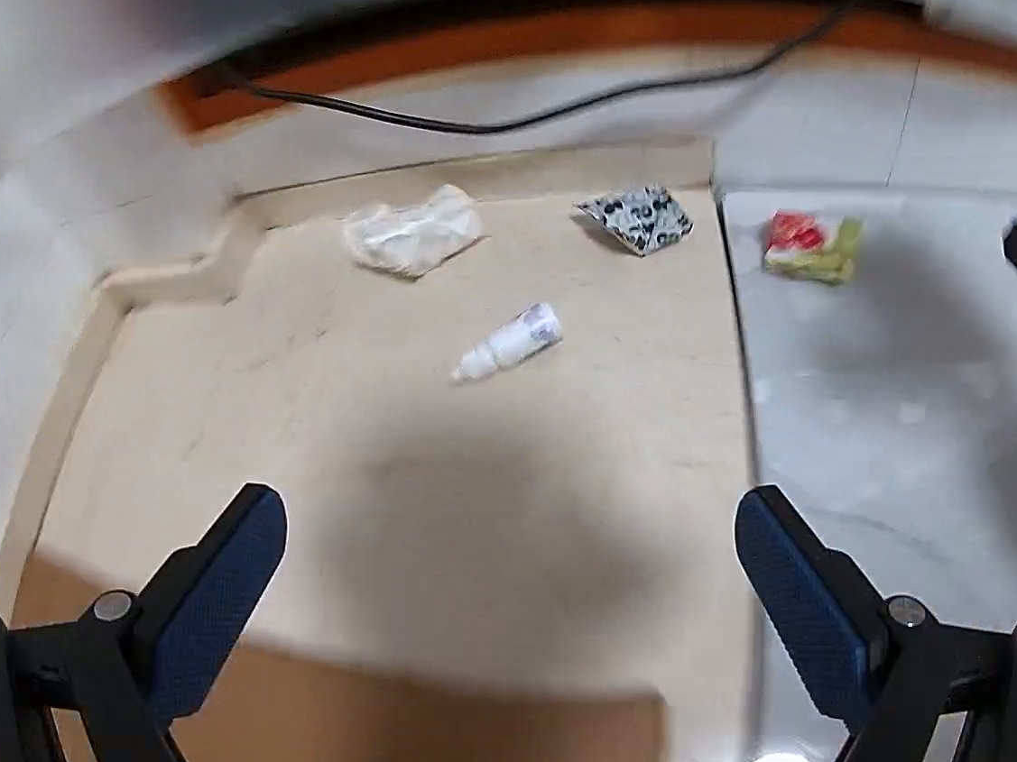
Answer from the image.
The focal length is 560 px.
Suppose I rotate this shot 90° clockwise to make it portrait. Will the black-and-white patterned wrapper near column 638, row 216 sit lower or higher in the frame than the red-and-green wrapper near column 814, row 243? higher
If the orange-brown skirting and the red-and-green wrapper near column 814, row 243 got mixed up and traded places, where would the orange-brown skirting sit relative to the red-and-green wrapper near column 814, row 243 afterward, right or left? right
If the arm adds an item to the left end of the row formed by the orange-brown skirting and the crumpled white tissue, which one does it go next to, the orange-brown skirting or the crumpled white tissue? the crumpled white tissue
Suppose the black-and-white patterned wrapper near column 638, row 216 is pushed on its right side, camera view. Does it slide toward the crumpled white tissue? yes
